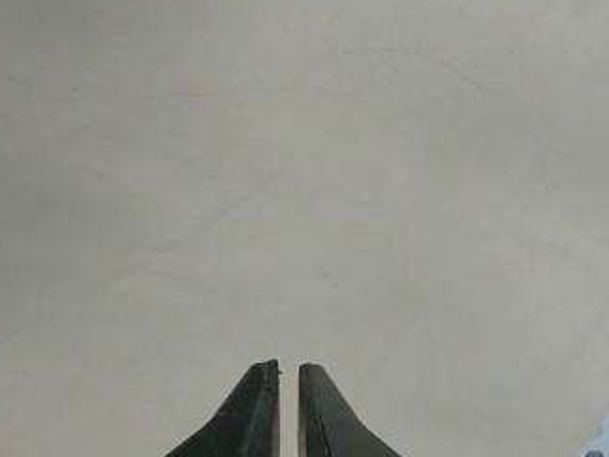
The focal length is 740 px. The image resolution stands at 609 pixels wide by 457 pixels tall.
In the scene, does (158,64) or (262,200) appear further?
(262,200)

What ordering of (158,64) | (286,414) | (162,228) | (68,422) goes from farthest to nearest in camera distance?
(68,422) > (162,228) > (158,64) > (286,414)

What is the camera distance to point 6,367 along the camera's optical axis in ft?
0.903

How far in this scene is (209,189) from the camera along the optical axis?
0.872 ft

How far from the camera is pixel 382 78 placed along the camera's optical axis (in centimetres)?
26.4

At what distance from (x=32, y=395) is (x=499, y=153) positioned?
202 millimetres

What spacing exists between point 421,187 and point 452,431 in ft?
0.389

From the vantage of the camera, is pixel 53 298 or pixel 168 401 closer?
pixel 53 298

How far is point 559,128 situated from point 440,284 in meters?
0.075

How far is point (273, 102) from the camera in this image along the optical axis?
0.260 m

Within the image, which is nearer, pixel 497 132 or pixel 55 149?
pixel 55 149

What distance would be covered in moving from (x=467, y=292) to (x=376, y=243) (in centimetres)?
4.7

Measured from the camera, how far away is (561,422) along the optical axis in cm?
34.0

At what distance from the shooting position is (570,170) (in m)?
0.293

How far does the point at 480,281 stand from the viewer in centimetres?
30.3

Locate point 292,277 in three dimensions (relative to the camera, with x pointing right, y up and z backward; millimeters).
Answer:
(-5, -19, -285)

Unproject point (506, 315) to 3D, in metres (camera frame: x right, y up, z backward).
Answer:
(0.085, -0.037, -0.312)

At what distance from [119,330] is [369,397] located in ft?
0.359

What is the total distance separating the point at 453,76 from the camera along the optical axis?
0.269 m

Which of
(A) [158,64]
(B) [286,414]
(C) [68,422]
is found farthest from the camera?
(C) [68,422]

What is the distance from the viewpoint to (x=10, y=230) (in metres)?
0.257

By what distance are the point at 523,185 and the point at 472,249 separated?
0.031 m

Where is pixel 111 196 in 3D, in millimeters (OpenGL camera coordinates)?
(-68, 11, -260)
